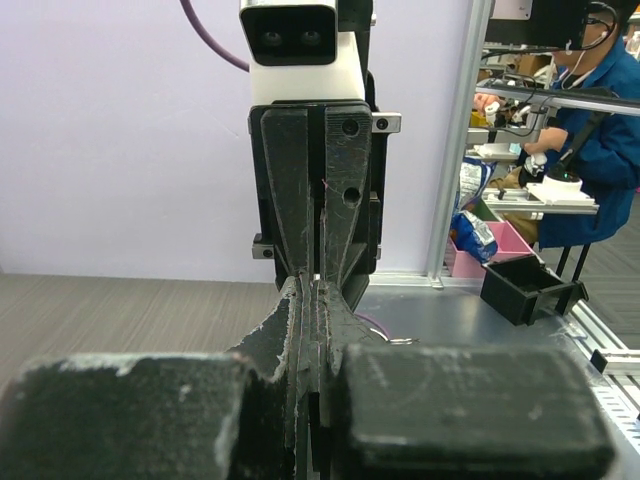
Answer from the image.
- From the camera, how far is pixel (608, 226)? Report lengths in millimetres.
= 1340
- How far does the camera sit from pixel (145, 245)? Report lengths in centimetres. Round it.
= 86
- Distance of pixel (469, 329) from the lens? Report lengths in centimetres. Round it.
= 72
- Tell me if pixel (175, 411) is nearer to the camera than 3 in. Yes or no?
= Yes.
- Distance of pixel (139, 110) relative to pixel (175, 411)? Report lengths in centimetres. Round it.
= 82
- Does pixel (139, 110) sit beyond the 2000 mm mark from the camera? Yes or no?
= No.
